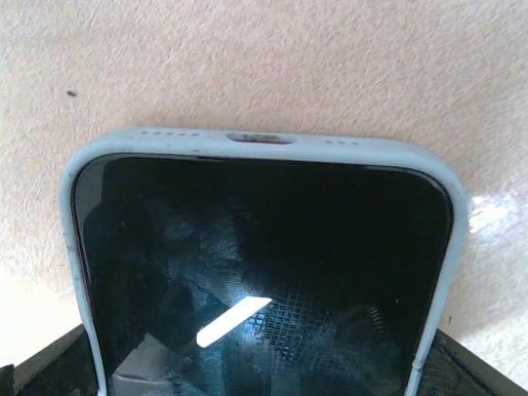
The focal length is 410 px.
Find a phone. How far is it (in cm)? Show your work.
Location: (261, 275)
Opposite edges: (76, 292), (446, 292)
Size in pixels = 446 - 76 = 370 px
Physical size ≈ 7.5 cm
Depth = focal length · physical size / size in pixels = 410 · 7.5 / 370 = 8.3 cm
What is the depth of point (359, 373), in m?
0.09
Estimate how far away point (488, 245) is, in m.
0.08
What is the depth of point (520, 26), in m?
0.06
